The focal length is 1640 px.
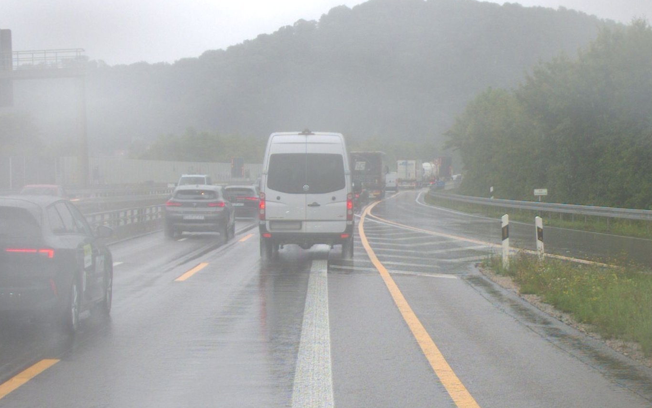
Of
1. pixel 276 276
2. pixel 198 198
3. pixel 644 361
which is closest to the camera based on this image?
pixel 644 361

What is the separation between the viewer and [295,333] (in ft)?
109

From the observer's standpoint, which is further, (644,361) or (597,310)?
(597,310)

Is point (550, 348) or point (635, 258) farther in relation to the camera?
point (635, 258)

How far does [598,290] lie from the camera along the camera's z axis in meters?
21.3

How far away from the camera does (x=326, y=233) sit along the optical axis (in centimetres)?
3316

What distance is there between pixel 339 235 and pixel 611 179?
39819mm

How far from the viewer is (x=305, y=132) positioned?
33.3m

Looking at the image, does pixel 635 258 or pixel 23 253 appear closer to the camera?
pixel 23 253

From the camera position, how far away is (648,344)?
16576mm

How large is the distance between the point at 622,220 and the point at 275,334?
81.8 feet

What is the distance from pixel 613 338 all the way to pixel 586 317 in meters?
2.36

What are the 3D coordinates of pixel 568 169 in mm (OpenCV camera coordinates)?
(11532, -1630, 78324)

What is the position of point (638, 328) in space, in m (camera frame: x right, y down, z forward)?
(3.31, 1.31, 17.45)

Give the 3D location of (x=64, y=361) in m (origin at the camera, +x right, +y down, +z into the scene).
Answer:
(-2.44, 1.45, 15.27)

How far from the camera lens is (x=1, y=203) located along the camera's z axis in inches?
608

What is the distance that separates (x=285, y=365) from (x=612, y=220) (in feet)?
84.4

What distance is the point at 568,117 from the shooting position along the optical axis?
80.1m

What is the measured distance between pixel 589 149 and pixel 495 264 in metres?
42.6

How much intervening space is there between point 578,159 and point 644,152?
16.7 meters

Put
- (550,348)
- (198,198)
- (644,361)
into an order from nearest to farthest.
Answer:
(644,361) < (550,348) < (198,198)

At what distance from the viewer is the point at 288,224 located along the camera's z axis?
109 ft

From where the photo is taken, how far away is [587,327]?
18.5m
